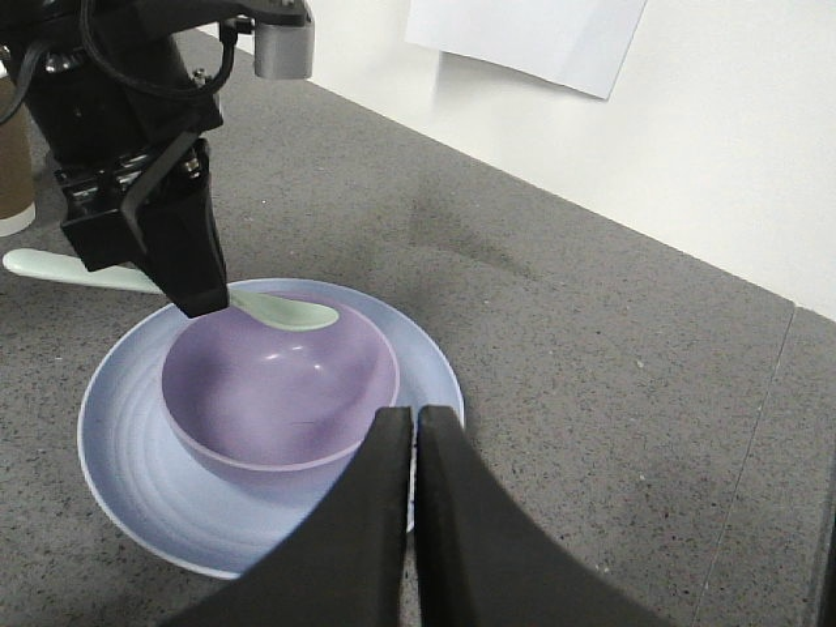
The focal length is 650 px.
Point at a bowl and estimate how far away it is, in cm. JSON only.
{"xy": [271, 405], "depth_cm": 41.1}
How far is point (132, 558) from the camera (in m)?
0.335
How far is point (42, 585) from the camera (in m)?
0.318
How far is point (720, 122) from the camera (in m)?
0.569
